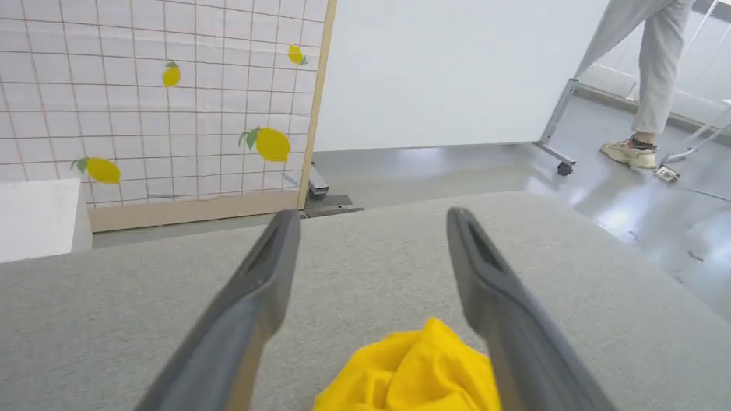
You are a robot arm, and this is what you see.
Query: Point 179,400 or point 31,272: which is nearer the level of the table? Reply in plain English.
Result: Of point 179,400 and point 31,272, point 31,272 is lower.
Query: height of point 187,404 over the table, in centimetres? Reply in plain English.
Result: Measured up from the table, point 187,404 is at 18.2 cm.
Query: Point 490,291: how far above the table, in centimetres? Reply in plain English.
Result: Measured up from the table, point 490,291 is at 18.9 cm.
